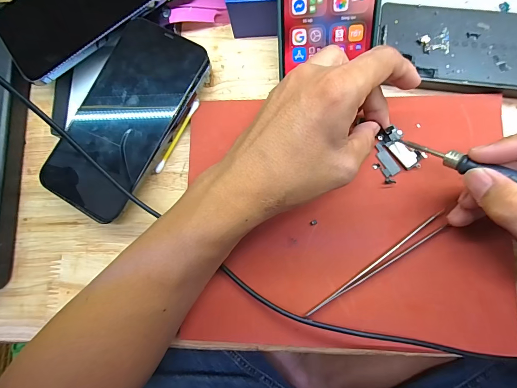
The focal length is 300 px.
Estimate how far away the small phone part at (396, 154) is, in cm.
23.5
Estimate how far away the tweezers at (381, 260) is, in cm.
22.8
